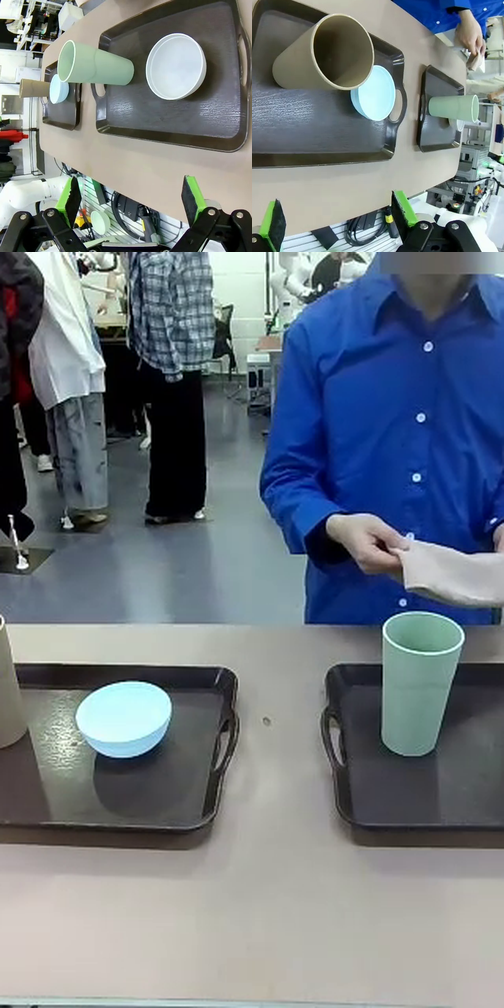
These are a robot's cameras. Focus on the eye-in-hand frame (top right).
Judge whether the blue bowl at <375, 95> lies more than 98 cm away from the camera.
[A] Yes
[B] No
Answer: B
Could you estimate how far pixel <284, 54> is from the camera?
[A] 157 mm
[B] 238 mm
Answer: B
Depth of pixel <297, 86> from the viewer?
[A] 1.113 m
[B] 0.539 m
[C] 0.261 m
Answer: C
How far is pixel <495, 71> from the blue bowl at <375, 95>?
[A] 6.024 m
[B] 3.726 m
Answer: B
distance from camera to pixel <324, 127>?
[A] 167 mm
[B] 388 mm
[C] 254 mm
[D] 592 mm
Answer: B
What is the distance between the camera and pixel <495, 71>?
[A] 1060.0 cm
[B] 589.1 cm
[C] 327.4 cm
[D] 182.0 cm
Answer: C
